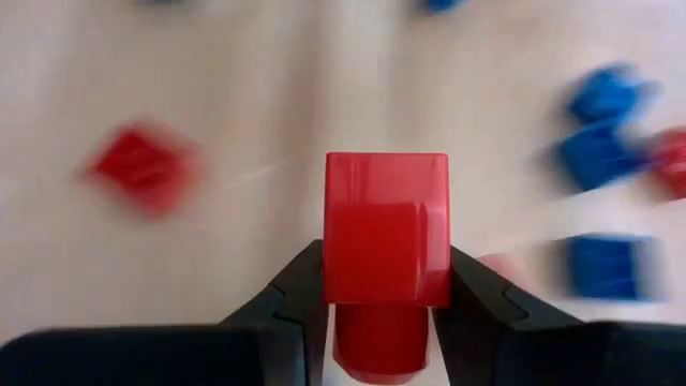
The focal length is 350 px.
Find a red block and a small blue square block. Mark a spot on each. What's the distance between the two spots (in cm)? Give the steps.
Red block: at (387, 210), depth: about 8.1 cm
Small blue square block: at (601, 255), depth: about 16.9 cm
Offset in the image plane: about 11.9 cm
Depth offset = 16.9 - 8.1 = 8.8 cm
Distance = sqrt(offset in the image plane^2 + depth offset^2) = sqrt(11.9^2 + 8.8^2) = 14.8 cm
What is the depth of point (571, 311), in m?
0.181
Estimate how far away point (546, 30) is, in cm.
23.0
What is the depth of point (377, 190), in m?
0.082
